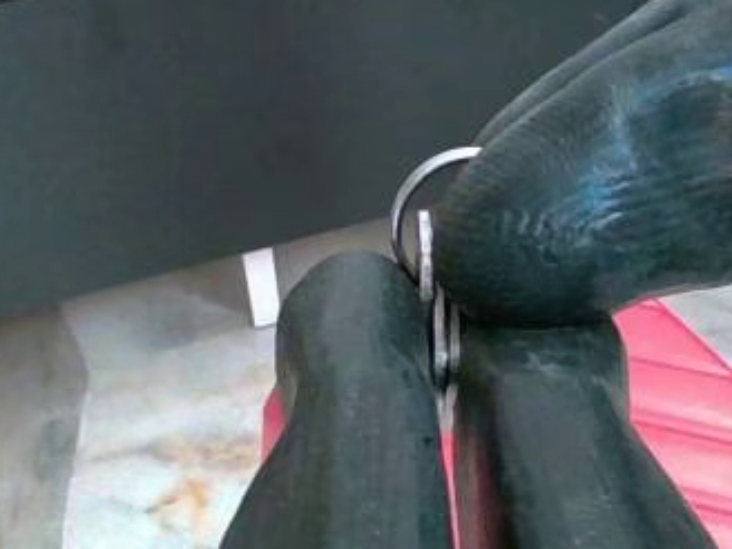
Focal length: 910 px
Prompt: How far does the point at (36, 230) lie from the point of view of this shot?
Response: about 858 mm

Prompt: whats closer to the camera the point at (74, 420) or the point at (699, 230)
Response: the point at (699, 230)

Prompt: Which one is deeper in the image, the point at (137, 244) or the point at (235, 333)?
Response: the point at (235, 333)

